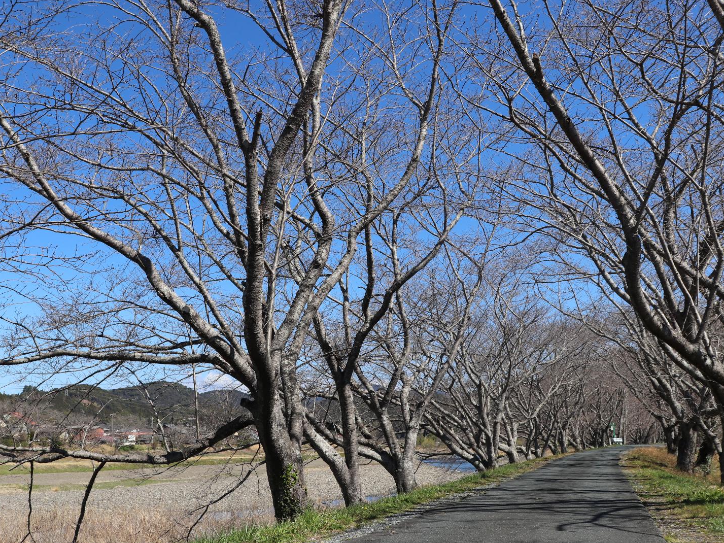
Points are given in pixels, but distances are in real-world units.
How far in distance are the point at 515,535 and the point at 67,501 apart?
2264 centimetres

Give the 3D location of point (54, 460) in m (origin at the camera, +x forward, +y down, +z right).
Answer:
(7.69, 2.23, -3.63)

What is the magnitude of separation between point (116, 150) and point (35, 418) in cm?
335

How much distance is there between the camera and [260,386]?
806 cm

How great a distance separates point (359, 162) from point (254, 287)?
489 centimetres

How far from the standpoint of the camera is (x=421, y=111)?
10810 mm

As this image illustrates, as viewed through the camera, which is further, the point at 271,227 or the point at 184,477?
the point at 184,477

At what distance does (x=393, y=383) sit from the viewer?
49.0 ft

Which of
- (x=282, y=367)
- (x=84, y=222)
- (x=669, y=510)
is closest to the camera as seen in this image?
(x=84, y=222)

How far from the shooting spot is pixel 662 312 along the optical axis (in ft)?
31.3

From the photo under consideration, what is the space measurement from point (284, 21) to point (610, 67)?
4.31 metres

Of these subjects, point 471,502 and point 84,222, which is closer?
point 84,222

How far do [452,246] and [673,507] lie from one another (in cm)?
655

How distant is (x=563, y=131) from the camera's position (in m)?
7.80

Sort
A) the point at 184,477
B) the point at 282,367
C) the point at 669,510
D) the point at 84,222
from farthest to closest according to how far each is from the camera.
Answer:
the point at 184,477 > the point at 669,510 > the point at 282,367 > the point at 84,222

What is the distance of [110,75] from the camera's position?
7.89 meters

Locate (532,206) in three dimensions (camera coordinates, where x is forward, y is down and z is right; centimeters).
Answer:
(1071, -103, 268)

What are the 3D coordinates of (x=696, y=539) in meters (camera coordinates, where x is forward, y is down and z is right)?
(7.60, 2.93, 3.65)

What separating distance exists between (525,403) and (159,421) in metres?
31.2

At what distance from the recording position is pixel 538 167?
11.0m

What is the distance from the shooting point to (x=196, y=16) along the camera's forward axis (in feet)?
24.7

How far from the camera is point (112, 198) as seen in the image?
23.0ft

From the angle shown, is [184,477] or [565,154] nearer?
[565,154]
